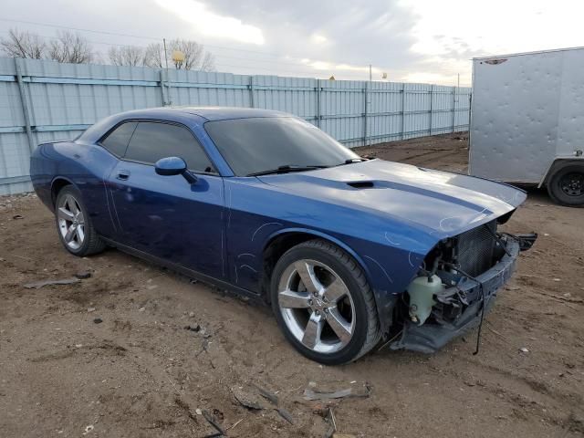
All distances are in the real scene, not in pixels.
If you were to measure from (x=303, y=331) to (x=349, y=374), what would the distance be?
415 millimetres

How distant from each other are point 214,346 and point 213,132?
1660mm

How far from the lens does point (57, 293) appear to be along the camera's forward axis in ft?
14.2

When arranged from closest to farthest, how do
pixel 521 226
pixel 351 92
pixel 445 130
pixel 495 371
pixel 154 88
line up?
pixel 495 371, pixel 521 226, pixel 154 88, pixel 351 92, pixel 445 130

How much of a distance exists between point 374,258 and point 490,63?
24.1 ft

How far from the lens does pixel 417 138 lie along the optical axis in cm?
2266

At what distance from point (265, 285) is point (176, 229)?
951 mm

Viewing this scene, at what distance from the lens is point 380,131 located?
19797mm

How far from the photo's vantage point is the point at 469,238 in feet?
10.2

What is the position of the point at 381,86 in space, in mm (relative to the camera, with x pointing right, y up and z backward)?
(3711, 5482, -19344)

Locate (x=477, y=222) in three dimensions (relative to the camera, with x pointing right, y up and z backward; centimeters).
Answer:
(111, -2, -279)

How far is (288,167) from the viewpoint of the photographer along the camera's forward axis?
3656mm

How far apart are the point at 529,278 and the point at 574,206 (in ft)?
14.0

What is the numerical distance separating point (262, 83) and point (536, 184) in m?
8.41

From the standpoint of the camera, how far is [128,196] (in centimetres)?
418

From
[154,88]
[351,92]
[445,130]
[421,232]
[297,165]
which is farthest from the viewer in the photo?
[445,130]

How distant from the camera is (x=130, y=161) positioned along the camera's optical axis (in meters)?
4.35

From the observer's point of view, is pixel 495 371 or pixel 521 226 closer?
pixel 495 371

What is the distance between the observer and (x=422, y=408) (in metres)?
2.66

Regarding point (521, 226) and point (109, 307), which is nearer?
point (109, 307)

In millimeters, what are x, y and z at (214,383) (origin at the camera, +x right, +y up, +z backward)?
(-475, -1015, -2887)

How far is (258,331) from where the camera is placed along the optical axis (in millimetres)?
3516

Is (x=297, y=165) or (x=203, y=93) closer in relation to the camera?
(x=297, y=165)
